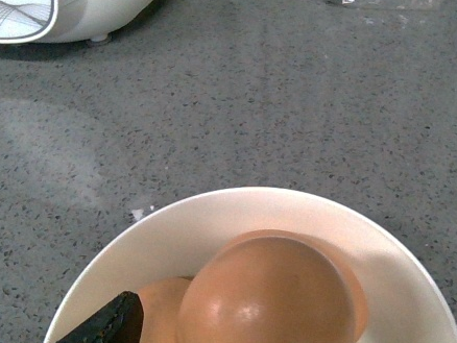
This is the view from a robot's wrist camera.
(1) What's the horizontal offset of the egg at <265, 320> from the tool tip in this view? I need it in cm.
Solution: 0.8cm left.
